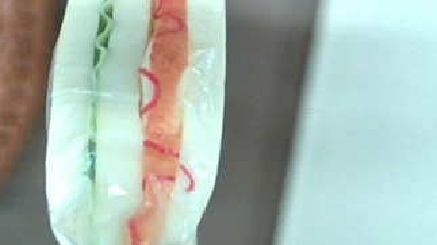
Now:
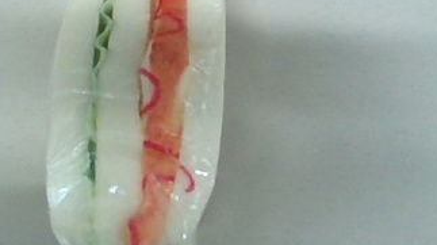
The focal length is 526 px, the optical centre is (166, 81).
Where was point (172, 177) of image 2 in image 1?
moved
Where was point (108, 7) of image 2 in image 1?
moved
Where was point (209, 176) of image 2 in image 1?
moved
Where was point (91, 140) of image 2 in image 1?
moved
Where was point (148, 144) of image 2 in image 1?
moved
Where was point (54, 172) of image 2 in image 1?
moved
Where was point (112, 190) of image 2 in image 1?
moved
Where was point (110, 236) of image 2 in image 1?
moved
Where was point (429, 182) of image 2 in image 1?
out of view
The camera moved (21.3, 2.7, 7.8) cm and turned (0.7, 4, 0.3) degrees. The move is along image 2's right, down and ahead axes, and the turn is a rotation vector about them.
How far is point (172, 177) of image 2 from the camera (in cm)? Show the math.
Same point in image 1: it moved, so can't triangulate
Estimated depth ~ 13.2 cm
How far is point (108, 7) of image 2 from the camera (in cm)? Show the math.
Same point in image 1: it moved, so can't triangulate
Estimated depth ~ 15.5 cm
